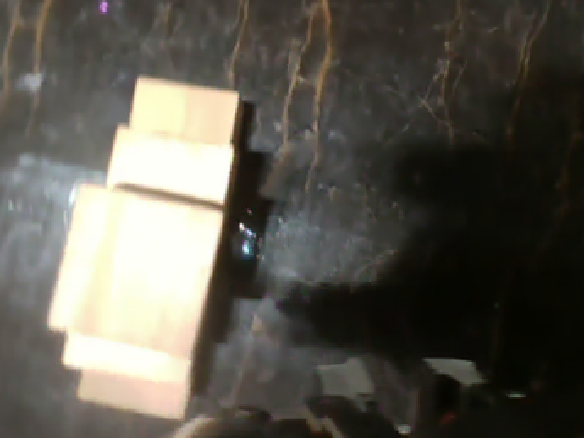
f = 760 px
[INFO] the spot at (65, 36) distance to camera: 39.2 cm.
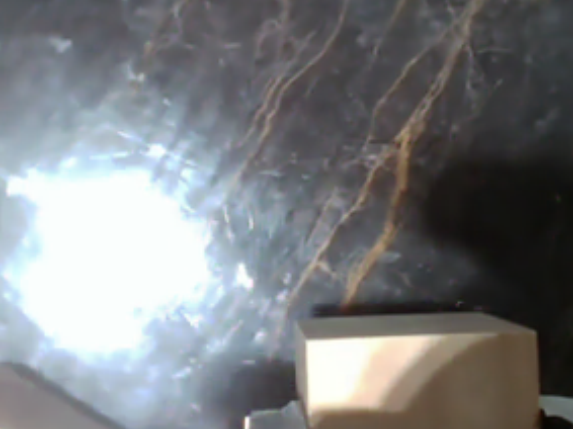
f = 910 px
[INFO] the spot at (405, 86) distance to camera: 27.2 cm.
